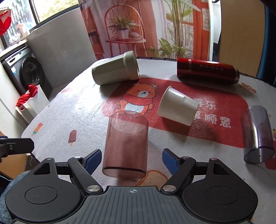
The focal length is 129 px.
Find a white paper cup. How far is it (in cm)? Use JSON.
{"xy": [177, 106], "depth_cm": 21.5}
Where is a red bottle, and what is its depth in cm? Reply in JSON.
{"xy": [207, 70], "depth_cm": 29.1}
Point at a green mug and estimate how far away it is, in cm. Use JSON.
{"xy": [115, 69], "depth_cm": 33.8}
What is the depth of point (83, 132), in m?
0.278
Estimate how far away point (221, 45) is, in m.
0.540
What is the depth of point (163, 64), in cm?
42.6
